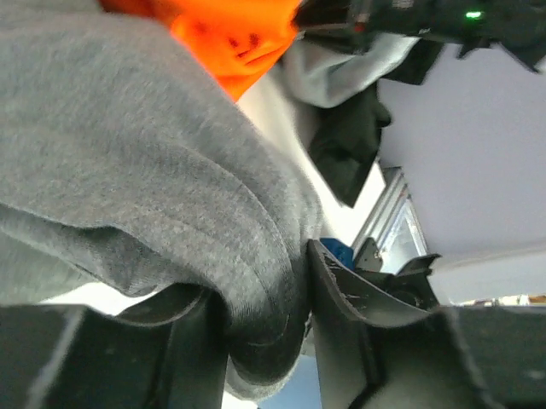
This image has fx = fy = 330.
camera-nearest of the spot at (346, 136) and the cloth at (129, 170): cloth at (129, 170)
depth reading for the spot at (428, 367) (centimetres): 3.6
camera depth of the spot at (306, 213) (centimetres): 14.7
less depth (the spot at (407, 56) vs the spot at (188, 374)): spot at (188, 374)
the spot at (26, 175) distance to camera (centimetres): 10.9
